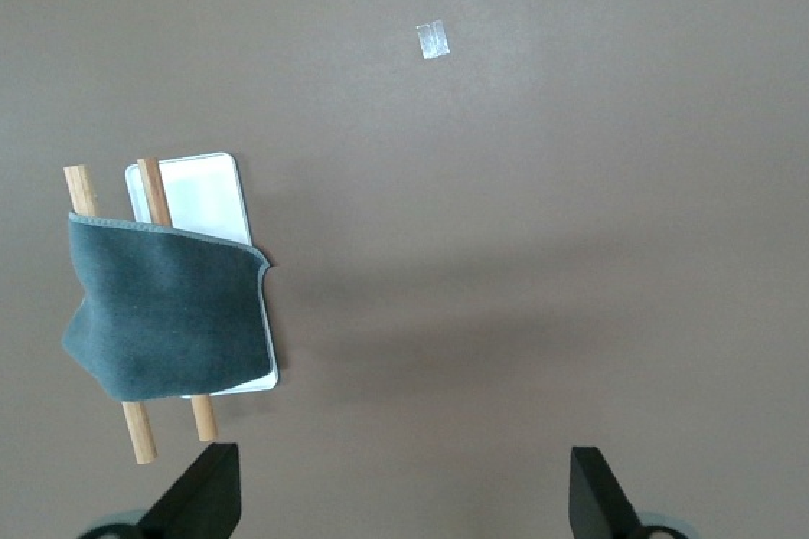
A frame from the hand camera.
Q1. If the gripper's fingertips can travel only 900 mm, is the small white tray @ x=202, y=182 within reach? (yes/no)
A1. Yes.

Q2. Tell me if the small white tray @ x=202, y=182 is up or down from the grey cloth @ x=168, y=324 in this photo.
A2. Up.

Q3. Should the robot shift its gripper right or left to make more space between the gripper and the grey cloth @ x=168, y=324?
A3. Right.

